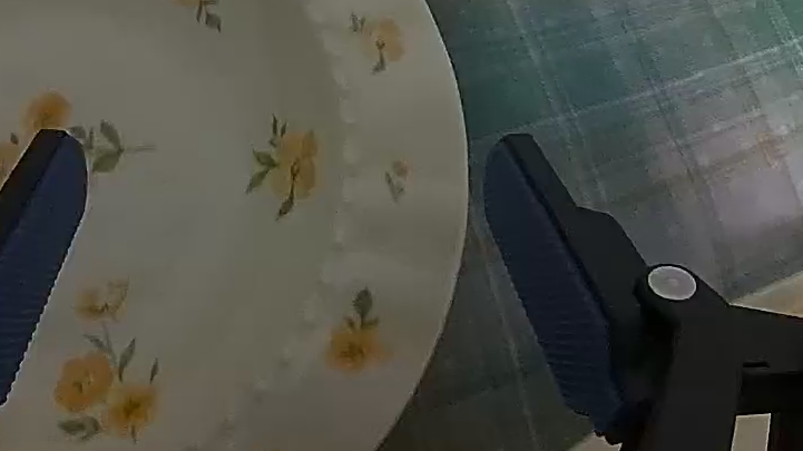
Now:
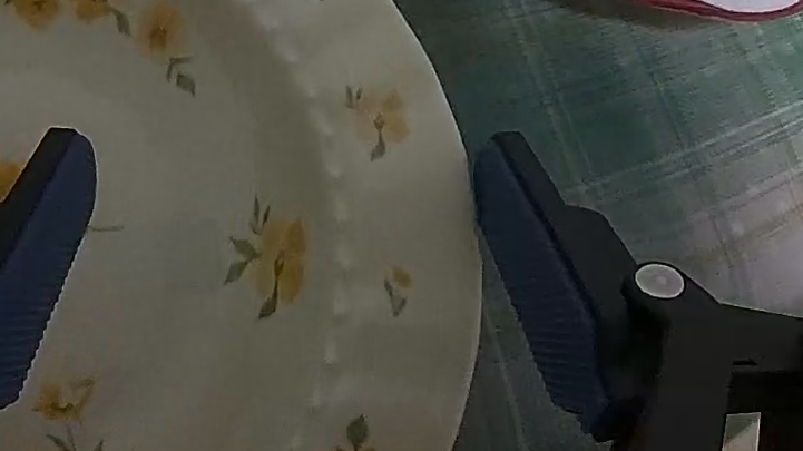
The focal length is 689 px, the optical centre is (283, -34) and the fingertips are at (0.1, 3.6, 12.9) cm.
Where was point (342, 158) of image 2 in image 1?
[349, 73]
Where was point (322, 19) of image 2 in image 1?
out of view
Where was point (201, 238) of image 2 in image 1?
[225, 150]
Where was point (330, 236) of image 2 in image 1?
[338, 138]
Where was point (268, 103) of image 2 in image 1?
[285, 33]
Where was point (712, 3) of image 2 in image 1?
out of view
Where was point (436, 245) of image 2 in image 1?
[428, 143]
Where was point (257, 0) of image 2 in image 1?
out of view
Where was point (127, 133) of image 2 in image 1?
[158, 66]
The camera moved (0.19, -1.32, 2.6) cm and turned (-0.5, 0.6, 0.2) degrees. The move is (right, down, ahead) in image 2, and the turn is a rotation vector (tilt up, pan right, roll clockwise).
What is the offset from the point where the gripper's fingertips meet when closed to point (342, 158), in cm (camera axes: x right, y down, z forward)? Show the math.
In image 1: (349, 73)
Lens distortion: small
With the camera's turn undone = (349, 73) rotated by (0.5, -0.6, -0.2) degrees = (342, 67)
Shift in y = 67 − 158 = -91 px
Pixels from centre = 67 − (-34) = 101 px
Depth = (focal length × move down − pixels from centre × move ahead) / shift = (689 × (-1.32) − 101 × 2.6) / (-91) = (-909.48 − 262.6) / (-91) = -1172.08 / (-91) = 12.9 cm
Right of the camera = (x − centre x) × depth / focal length = (342 − 283) × 12.9 / 689 = 1.1 cm
Down from the camera = (y − centre y) × depth / focal length = (158 − (-34)) × 12.9 / 689 = 3.6 cm
Offset = (right, down, depth) − fingertips = (1.1, 3.6, 12.9) − (0.1, 3.6, 12.9) = (1.0, 0.0, 0.0) cm
Between the fingers? yes
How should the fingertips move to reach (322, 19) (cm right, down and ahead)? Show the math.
In image 1: out of view, so can't triangulate
Depth by eye ≈ 13.7 cm
Right of the camera = (x − centre x) × depth / focal length = (322 − 283) × 13.7 / 689 = 0.8 cm
Down from the camera = (y − centre y) × depth / focal length = (19 − (-34)) × 13.7 / 689 = 1.1 cm
Offset = (right, down, depth) − fingertips = (0.8, 1.1, 13.7) − (0.1, 3.6, 12.9) = (0.7, -2.5, 0.8) cm
Between the fingers? no
